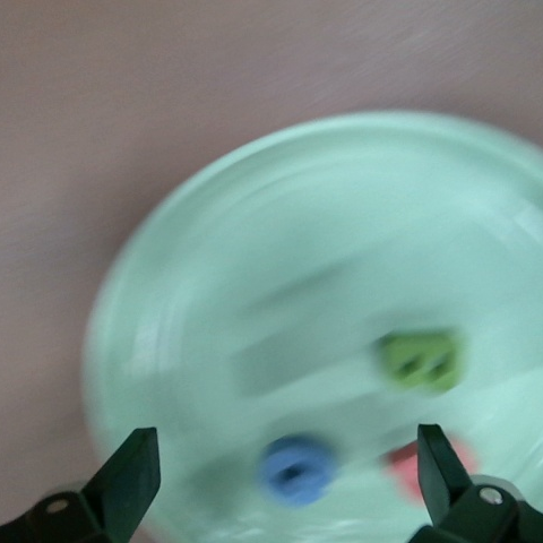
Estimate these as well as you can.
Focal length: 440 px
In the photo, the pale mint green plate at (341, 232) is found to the right of the gripper.
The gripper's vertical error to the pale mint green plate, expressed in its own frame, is 75mm up.
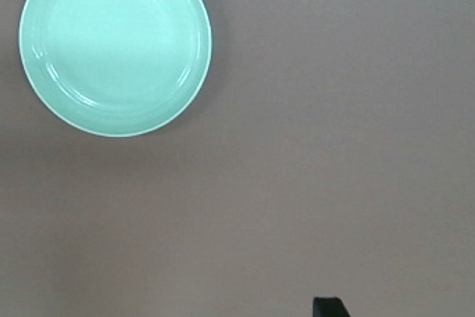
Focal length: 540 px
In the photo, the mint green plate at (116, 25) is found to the left of the gripper.
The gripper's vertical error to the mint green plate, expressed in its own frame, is 102mm up.
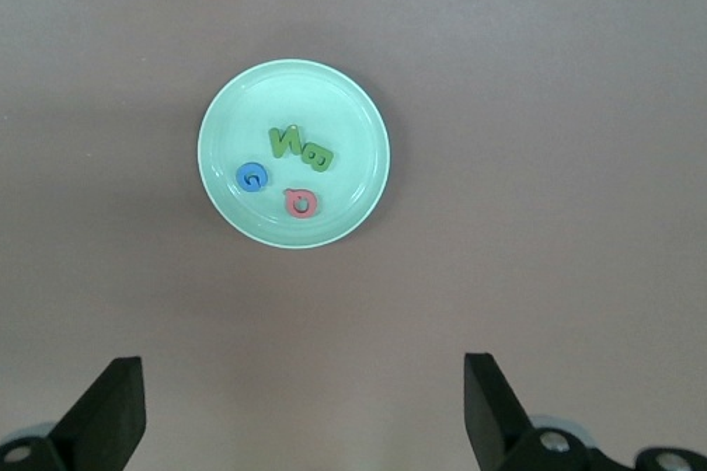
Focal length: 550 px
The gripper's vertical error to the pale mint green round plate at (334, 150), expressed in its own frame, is 28mm up.
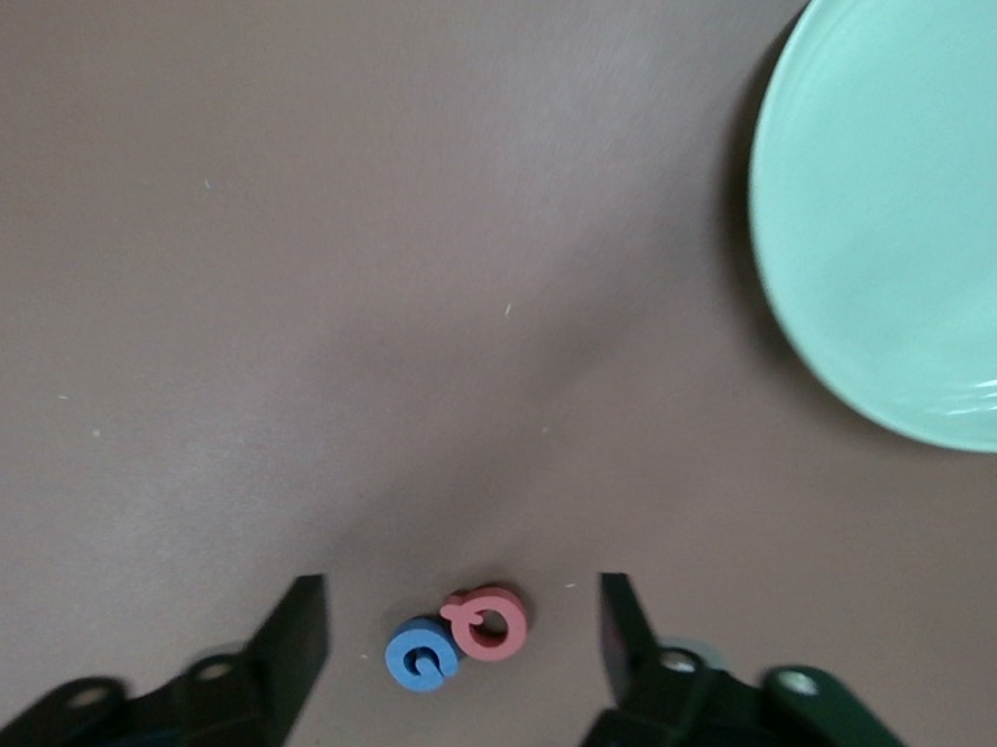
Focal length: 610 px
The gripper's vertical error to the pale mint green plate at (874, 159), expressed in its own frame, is 133mm up.
